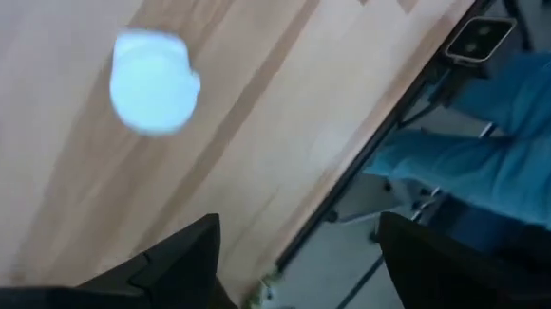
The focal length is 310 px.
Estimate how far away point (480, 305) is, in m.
0.06
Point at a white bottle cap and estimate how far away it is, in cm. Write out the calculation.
Pixel: (155, 81)
Edge pixels: (111, 78), (199, 88)
Apparent span = sqrt((199 - 111)^2 + (88 - 78)^2) = 89 px
Physical span: about 4.1 cm
Depth = focal length * physical span / apparent span = 310 * 4.1 / 89 = 14.3 cm
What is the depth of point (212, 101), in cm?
24.6
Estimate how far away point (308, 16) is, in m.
0.25
